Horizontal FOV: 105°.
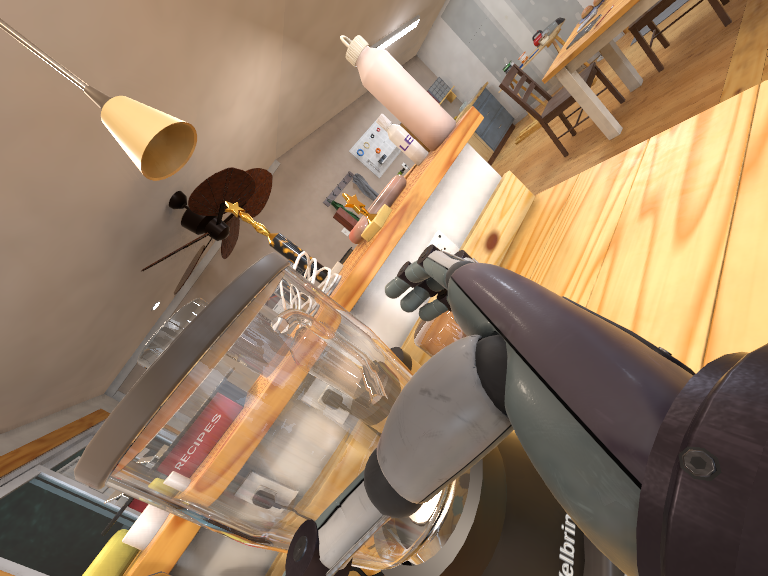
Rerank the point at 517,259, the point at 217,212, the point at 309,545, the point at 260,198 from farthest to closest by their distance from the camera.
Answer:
the point at 260,198, the point at 217,212, the point at 517,259, the point at 309,545

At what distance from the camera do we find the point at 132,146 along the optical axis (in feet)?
1.418

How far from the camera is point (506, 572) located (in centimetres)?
16.8

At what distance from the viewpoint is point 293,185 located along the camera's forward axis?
4.229m

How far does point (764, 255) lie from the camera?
0.288 meters

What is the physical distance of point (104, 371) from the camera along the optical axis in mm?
2860

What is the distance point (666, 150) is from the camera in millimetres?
487

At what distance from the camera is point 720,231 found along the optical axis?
0.335 metres

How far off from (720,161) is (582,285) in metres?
0.225

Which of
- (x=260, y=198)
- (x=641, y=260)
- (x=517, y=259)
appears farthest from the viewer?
(x=260, y=198)

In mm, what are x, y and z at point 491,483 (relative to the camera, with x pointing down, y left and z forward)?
(120, -66, 182)

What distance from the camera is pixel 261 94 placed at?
2.649 m

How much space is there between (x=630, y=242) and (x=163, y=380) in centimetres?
54.9

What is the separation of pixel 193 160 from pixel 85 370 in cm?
199.5

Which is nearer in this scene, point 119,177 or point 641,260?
point 641,260

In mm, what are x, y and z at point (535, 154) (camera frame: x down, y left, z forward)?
(-1634, -1854, 3631)

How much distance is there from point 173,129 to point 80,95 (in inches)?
47.68

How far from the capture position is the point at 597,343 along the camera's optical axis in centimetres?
6.4

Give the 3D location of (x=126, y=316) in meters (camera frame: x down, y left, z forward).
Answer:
(0.254, 2.291, 2.640)

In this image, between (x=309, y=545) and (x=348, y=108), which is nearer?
(x=309, y=545)

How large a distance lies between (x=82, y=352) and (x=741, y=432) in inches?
130.36

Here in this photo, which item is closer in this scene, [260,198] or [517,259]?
[517,259]

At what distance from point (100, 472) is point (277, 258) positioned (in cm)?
11.8
